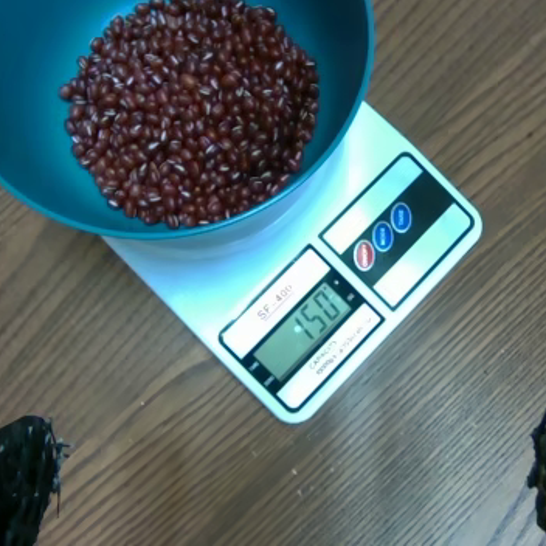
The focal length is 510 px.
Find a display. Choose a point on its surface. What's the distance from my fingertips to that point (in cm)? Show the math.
Where the fingertips would meet: at (296, 446), depth ~ 9.5 cm
Display: at (321, 311), depth ~ 26.0 cm
Ahead = object depth - fingertip depth = 26.0 - 9.5 = 16.5 cm
Right of the fingertips ~ 1.1 cm
Down from the fingertips ~ -1.2 cm
Distance = sqrt(ahead**2 + right**2 + down**2) = sqrt(16.5**2 + 1.1**2 + (-1.2)**2) = 16.6 cm
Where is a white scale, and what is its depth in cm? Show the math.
Position in the image: (293, 284)
Edges: (199, 336), (400, 135)
Apparent size = sqrt((400 - 199)**2 + (336 - 135)**2) = 284 px
Physical size ~ 15.0 cm
Distance from the camera = focal length * physical size / apparent size = 510 * 15.0 / 284 = 26.9 cm
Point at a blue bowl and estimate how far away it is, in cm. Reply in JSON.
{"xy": [17, 31], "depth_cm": 22.5}
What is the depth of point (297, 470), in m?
0.262
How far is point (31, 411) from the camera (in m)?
0.265
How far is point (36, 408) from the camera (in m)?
0.266
